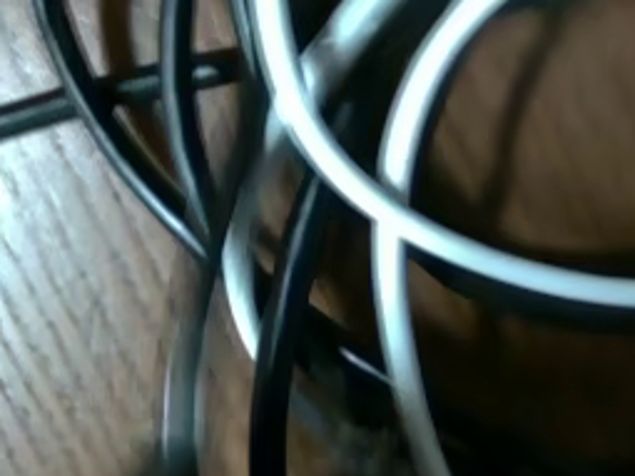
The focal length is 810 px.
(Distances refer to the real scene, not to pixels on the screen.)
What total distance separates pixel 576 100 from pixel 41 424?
8.9 cm

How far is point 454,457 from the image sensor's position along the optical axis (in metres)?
0.110

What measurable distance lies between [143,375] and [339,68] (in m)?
0.053

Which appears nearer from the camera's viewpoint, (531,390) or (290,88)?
(290,88)

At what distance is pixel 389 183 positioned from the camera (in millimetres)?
96

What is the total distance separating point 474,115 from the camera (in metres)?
0.108

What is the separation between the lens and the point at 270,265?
0.108 meters

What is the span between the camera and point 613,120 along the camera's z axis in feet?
0.354

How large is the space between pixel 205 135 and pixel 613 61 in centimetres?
5.4

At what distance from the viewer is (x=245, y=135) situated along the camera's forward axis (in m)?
0.107

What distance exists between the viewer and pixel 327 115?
9.7cm

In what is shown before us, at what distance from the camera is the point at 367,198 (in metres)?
0.094

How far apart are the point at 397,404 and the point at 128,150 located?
0.049 metres

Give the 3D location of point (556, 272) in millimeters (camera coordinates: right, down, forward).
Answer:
(29, 4, 103)

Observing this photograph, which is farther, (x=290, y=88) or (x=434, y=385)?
(x=434, y=385)

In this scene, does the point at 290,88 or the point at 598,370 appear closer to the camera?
the point at 290,88

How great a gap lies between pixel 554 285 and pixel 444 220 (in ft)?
0.055

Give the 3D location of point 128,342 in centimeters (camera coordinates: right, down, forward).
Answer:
(-2.8, 1.5, 11.6)

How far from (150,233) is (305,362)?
0.093ft

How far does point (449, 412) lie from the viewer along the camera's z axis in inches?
4.26

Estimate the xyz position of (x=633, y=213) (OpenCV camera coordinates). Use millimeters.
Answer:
(41, -3, 110)
